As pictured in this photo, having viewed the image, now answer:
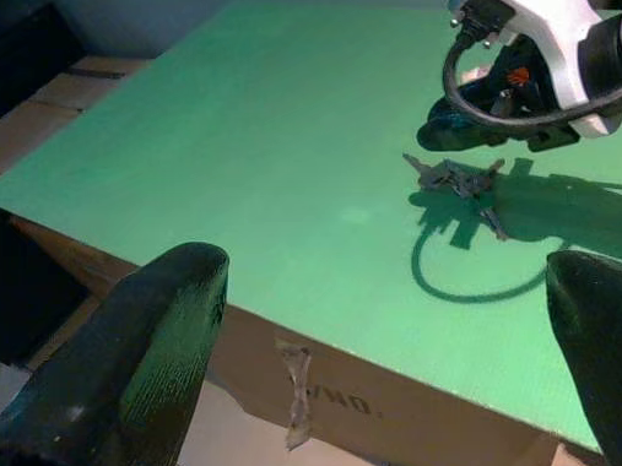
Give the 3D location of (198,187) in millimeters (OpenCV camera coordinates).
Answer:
(-100, -41, 456)

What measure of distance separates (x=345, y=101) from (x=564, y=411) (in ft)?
1.130

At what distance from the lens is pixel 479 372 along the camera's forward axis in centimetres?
28.2

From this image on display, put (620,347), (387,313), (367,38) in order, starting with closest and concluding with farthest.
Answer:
1. (620,347)
2. (387,313)
3. (367,38)

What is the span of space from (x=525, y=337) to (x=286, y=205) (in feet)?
0.691

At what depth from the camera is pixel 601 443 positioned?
0.253 ft

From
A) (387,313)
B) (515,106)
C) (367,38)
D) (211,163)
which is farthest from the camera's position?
(367,38)

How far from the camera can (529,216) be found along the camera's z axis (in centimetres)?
34.3

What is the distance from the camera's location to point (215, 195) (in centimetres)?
44.2

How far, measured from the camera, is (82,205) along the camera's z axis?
1.562ft

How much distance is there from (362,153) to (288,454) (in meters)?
0.588

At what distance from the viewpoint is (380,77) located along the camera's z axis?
0.509m

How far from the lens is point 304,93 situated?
1.713 ft

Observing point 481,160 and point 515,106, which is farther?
point 481,160

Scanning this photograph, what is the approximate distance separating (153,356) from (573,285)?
0.071 metres

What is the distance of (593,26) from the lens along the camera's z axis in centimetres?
22.6

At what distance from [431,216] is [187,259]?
29.9 centimetres

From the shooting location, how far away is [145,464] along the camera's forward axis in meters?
0.068

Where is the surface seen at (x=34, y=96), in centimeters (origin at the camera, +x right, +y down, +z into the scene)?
(-48.9, -24.3, 91.7)

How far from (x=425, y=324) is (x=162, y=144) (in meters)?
0.337

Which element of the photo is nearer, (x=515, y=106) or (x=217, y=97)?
(x=515, y=106)

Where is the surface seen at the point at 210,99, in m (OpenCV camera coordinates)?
(-0.110, -0.146, 0.557)

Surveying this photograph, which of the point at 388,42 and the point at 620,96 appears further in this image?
the point at 388,42
